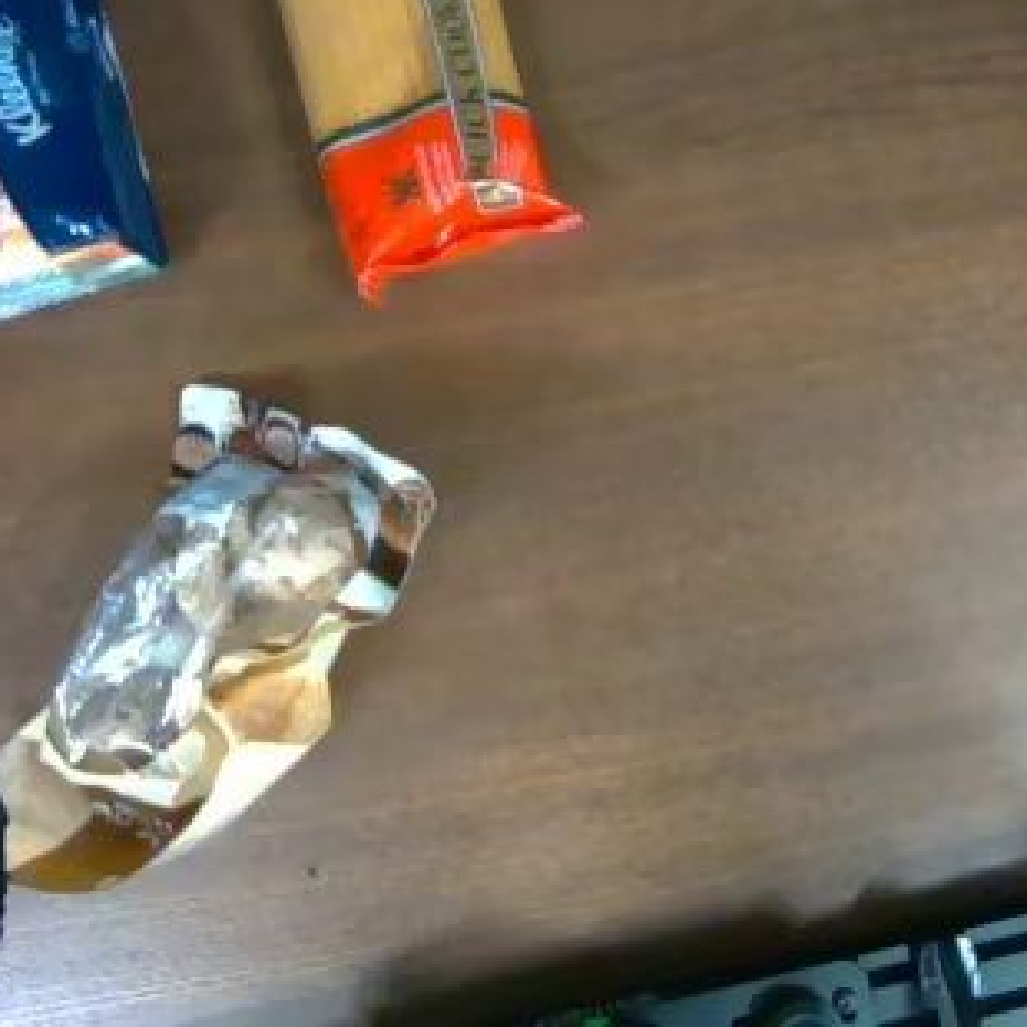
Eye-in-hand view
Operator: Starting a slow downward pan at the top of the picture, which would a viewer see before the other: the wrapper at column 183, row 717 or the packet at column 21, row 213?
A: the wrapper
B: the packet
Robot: B
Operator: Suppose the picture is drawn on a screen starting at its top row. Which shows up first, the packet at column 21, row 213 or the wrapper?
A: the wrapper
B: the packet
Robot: B
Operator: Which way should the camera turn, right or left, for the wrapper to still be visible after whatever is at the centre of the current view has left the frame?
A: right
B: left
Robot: B
